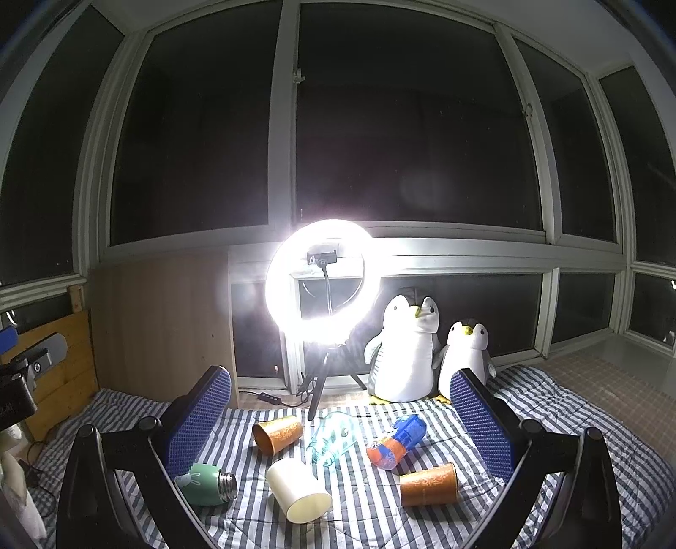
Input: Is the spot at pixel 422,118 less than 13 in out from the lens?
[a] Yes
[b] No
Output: [b] No
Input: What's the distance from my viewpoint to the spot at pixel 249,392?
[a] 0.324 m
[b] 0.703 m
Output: [b] 0.703 m
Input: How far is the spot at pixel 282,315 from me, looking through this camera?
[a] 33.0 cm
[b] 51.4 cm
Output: [b] 51.4 cm
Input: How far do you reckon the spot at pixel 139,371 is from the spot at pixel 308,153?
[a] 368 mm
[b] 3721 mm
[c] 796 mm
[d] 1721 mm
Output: [c] 796 mm
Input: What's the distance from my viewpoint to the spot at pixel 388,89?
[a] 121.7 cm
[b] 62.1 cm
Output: [b] 62.1 cm
